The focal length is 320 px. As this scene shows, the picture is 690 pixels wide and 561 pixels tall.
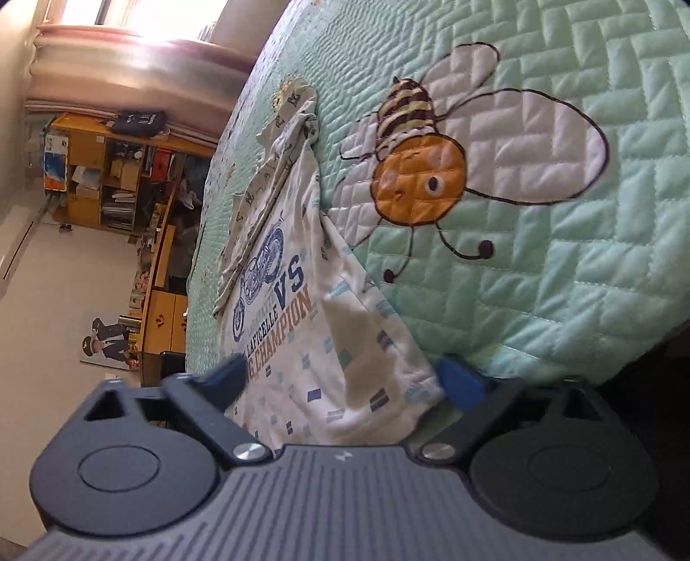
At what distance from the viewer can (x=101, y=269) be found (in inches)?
80.68

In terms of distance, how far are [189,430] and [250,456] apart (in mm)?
23

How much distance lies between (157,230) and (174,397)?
243.1 cm

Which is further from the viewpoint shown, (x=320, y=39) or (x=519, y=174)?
(x=320, y=39)

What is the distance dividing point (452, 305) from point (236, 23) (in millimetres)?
2516

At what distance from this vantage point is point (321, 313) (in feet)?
0.692

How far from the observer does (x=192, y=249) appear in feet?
7.579

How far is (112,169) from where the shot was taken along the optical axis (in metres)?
2.015

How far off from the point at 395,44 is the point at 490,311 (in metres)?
0.202

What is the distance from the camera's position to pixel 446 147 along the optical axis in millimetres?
142

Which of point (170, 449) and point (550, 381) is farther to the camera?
point (550, 381)

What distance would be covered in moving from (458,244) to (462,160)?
0.040 meters

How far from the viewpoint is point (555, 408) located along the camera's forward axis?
64mm

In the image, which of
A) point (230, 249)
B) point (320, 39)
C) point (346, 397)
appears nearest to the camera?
point (346, 397)

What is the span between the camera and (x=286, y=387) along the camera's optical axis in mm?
240

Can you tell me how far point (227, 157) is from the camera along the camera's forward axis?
1.059m

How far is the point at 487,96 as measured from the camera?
0.116 m

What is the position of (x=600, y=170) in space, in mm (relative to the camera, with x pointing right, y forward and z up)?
(84, 76, 36)

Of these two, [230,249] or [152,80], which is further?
[152,80]

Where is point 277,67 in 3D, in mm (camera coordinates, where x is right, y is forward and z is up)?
(-170, 662, 532)

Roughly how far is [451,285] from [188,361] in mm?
1011

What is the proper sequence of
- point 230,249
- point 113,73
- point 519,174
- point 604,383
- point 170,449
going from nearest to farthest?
point 170,449
point 604,383
point 519,174
point 230,249
point 113,73

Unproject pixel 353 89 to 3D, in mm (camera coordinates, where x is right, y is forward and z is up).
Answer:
(7, 237, 162)
